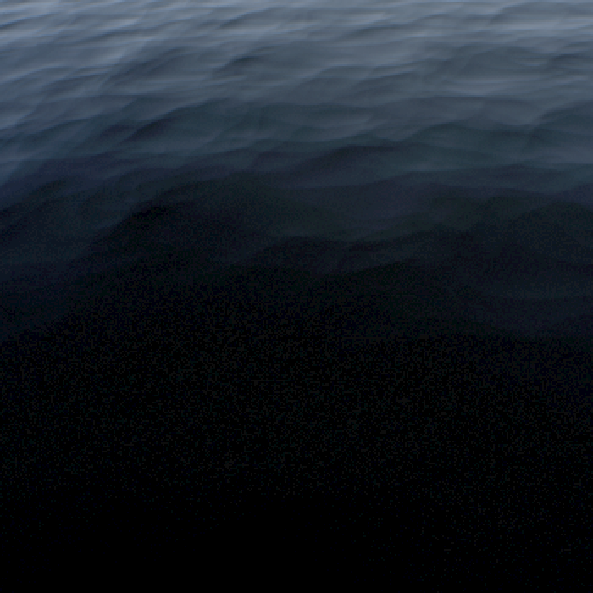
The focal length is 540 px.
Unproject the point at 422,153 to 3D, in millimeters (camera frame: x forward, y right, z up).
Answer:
(27878, 5872, 6495)

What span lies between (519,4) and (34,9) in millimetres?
42048

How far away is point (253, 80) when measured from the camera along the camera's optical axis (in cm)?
3681

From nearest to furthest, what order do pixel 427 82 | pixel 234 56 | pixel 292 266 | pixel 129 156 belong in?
1. pixel 292 266
2. pixel 129 156
3. pixel 427 82
4. pixel 234 56

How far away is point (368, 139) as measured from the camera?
2927 cm

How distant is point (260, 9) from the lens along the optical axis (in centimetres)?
5019

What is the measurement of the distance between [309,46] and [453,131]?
54.1 feet

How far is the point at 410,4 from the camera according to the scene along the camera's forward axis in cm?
4907

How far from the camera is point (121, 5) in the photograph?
2110 inches

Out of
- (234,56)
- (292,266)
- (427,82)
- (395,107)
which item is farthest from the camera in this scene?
(234,56)

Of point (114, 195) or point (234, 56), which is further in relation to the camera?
point (234, 56)

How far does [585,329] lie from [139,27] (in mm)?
43078

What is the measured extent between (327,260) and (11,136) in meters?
21.3

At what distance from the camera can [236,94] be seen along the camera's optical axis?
3504 cm

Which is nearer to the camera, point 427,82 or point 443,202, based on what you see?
point 443,202

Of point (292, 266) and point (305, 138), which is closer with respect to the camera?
point (292, 266)

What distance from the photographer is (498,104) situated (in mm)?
32212

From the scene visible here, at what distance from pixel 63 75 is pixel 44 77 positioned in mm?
1270

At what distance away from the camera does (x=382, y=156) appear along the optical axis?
27.8 meters

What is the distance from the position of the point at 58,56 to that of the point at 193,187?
24382 mm

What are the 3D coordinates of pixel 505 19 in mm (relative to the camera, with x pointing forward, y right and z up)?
(44565, 14865, 19365)

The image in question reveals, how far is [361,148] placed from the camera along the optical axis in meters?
28.6

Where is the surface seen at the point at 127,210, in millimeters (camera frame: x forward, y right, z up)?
(24340, -7455, 3579)
